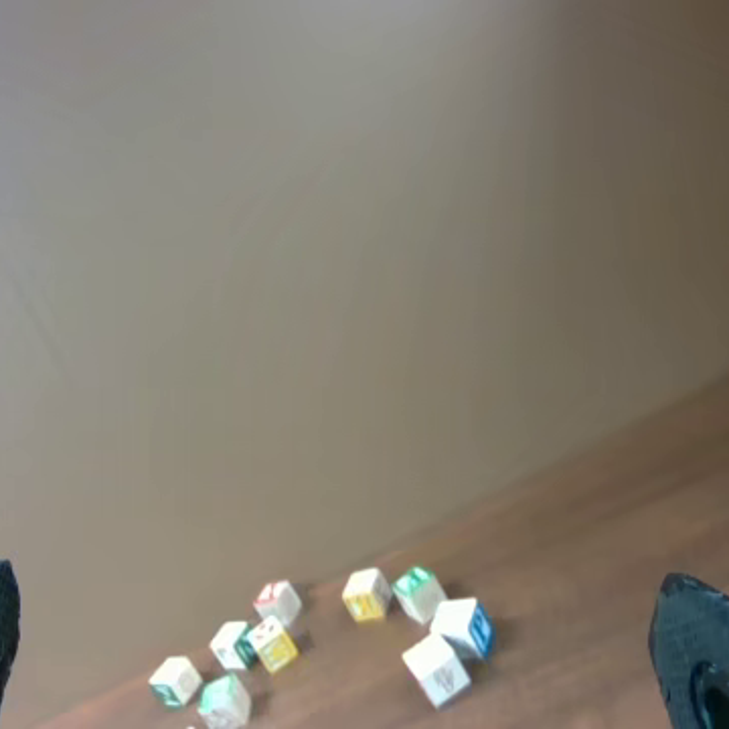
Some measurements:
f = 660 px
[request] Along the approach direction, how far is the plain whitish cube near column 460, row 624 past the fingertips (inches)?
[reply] About 10.8in
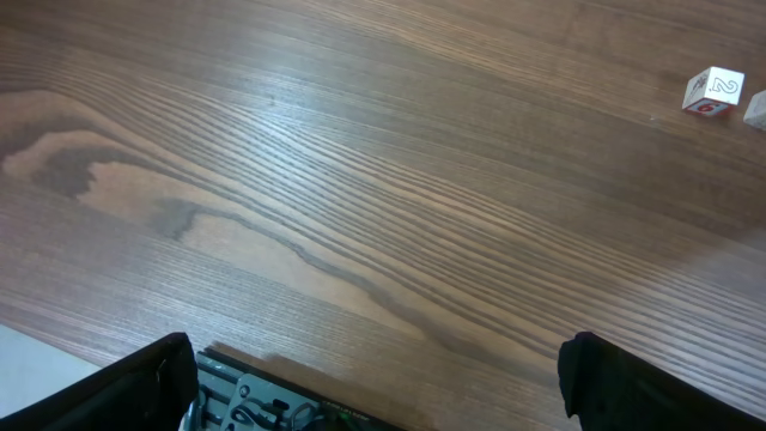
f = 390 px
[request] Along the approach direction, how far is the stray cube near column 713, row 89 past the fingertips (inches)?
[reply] About 11.4in
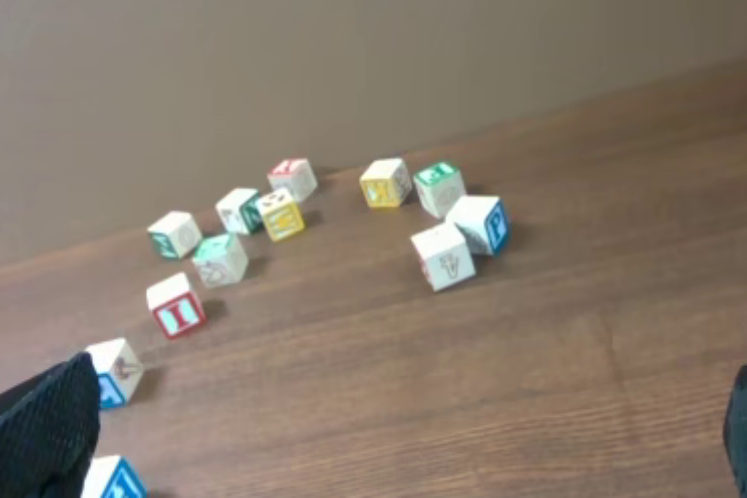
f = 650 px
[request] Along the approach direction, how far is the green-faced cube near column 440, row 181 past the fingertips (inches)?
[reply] About 14.8in
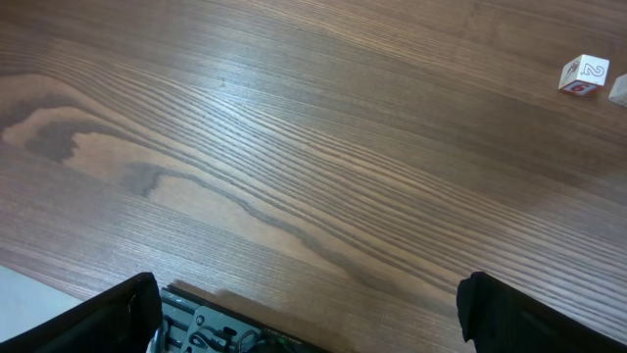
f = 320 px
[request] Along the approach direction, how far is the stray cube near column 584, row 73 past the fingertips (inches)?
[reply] About 11.4in
